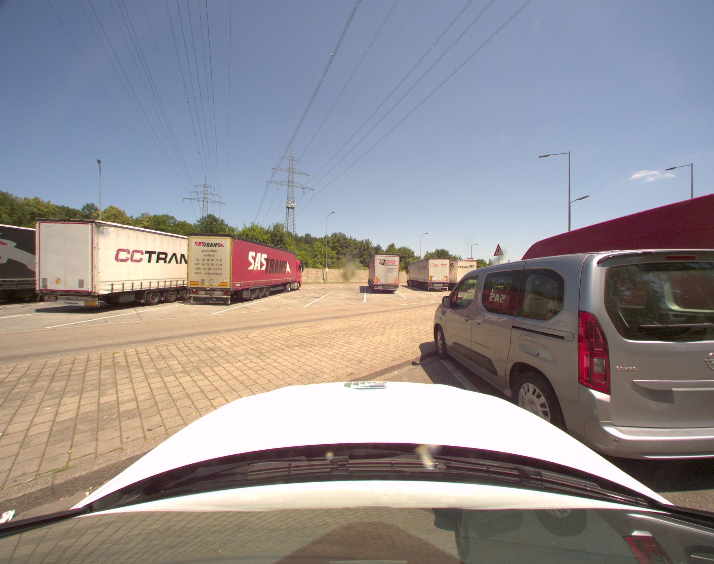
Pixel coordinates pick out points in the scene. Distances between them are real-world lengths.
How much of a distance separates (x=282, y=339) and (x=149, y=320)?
7840 mm

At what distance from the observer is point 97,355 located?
4.82 metres

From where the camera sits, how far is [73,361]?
4478 mm

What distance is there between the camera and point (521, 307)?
3.17m

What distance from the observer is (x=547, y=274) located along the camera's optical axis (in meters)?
2.44

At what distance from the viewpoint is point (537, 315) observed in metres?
2.51

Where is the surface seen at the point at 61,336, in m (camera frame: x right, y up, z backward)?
(-8.45, -1.55, -7.50)

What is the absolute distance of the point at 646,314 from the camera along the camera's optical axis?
6.78 ft

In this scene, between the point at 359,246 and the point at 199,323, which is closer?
the point at 199,323

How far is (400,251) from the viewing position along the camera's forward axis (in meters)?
73.4

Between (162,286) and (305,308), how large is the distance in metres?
8.38

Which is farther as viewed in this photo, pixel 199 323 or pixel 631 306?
pixel 199 323

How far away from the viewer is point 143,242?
1381cm

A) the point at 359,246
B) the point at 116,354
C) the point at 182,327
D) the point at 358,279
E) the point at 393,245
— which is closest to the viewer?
the point at 116,354

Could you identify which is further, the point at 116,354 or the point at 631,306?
the point at 116,354

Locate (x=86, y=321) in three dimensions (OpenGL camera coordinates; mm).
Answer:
(-10444, -1545, -10134)

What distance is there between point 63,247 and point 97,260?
4.75ft

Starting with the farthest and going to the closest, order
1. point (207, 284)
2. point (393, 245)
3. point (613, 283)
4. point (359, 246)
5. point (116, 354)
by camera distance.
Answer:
point (393, 245) > point (359, 246) > point (207, 284) > point (116, 354) > point (613, 283)

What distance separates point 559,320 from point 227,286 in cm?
1588

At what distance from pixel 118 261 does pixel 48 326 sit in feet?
13.8

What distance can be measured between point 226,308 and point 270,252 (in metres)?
7.36

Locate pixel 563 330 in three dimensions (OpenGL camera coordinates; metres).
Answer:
(1.64, -0.41, -2.18)

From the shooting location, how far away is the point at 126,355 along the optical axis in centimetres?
497
